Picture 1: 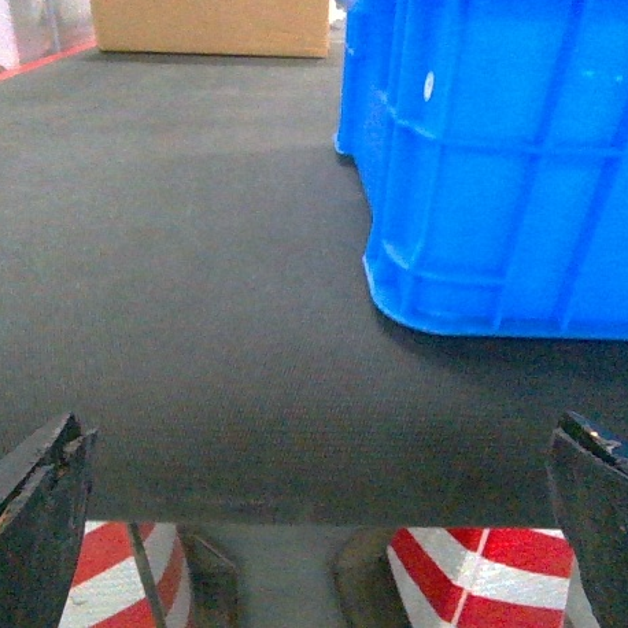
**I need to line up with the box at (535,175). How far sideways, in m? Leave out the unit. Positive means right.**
0.09

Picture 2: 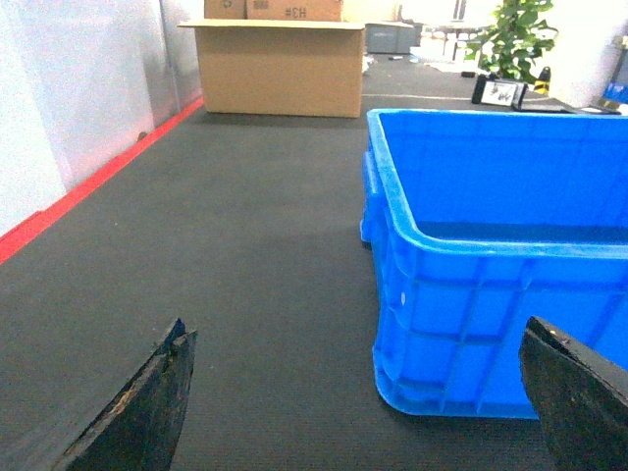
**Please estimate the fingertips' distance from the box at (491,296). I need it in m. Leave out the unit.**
0.18

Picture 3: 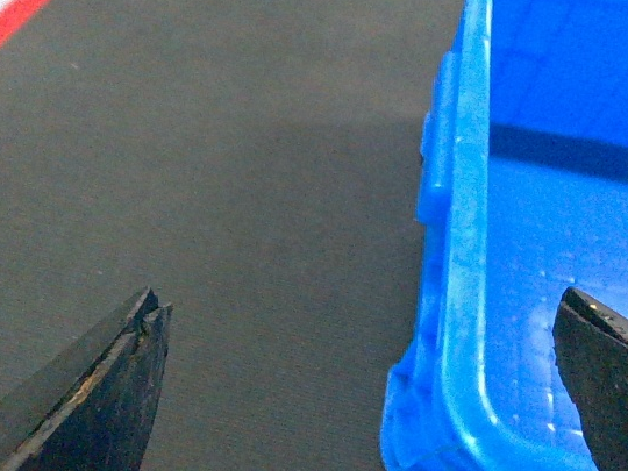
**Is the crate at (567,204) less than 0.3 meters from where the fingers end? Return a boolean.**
false

